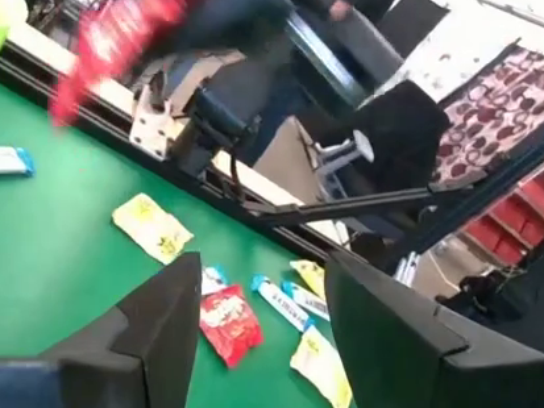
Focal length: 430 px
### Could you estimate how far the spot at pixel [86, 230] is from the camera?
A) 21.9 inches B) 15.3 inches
B) 15.3 inches

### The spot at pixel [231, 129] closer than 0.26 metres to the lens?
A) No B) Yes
A) No

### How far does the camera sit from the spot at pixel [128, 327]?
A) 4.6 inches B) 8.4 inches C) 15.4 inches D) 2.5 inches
D) 2.5 inches

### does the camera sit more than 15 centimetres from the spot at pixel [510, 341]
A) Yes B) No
B) No

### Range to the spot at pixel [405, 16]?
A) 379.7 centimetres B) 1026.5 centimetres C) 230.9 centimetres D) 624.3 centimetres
A) 379.7 centimetres

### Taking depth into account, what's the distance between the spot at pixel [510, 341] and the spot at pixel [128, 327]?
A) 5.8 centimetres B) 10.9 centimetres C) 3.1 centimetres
A) 5.8 centimetres

